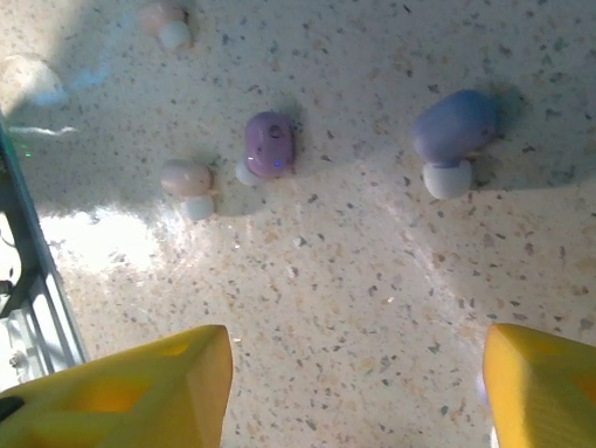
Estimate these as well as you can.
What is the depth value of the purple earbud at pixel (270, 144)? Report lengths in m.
0.146 metres from the camera.
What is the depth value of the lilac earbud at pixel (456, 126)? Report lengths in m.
0.108 metres from the camera.
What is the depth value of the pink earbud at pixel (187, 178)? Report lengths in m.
0.174 metres from the camera.
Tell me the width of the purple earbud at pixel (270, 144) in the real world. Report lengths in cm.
It measures about 1.6 centimetres.
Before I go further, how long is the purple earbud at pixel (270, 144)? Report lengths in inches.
I'd say 0.9 inches.
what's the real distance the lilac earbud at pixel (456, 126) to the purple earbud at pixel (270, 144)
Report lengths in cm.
About 6.3 centimetres apart.
